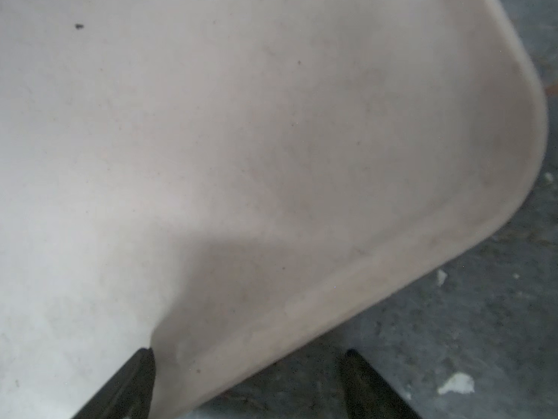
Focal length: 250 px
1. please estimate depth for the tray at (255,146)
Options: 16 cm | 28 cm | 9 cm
9 cm
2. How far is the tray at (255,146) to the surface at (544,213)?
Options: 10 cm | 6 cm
10 cm
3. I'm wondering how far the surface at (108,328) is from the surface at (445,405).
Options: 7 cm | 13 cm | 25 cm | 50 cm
13 cm
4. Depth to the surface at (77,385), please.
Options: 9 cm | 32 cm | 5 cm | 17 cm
9 cm
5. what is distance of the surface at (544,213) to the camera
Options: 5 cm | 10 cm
10 cm
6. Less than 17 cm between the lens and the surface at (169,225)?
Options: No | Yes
Yes
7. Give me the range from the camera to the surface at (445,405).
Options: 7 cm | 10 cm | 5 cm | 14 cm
10 cm
